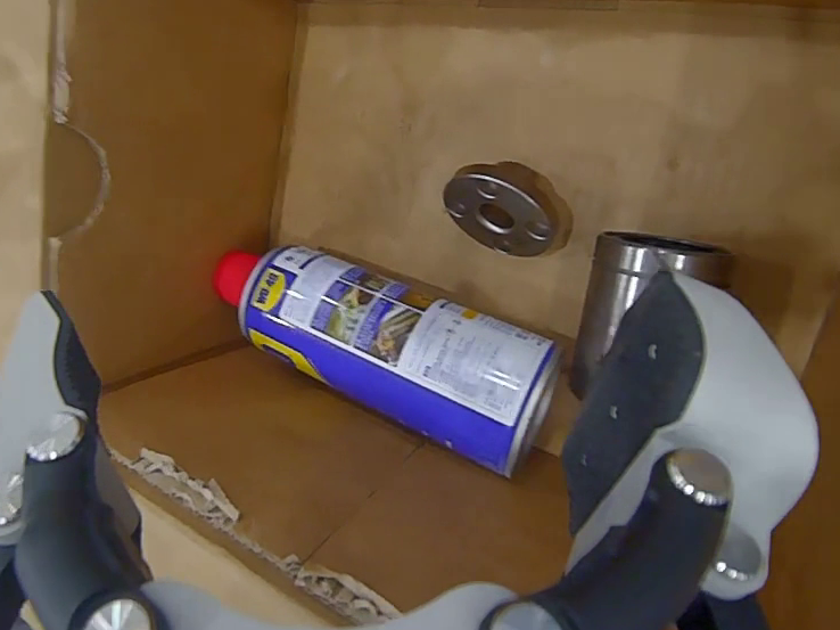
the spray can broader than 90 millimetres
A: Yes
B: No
B
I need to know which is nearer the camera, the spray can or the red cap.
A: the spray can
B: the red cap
A
